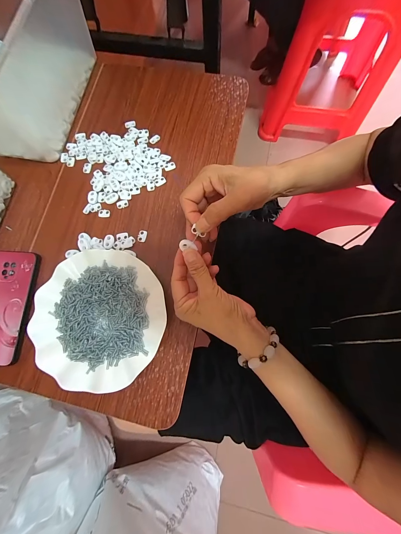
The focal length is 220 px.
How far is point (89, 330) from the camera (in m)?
0.299
